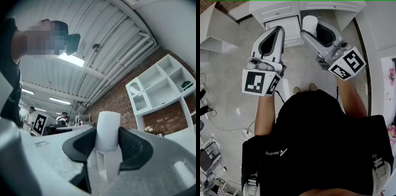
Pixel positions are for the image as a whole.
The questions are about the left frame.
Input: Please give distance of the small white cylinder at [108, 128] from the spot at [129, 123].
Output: 1.42 m.
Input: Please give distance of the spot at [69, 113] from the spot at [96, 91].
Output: 4.85 m.
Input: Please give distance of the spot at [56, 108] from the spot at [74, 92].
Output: 3.52 m.
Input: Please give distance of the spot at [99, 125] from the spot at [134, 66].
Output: 1.97 m.
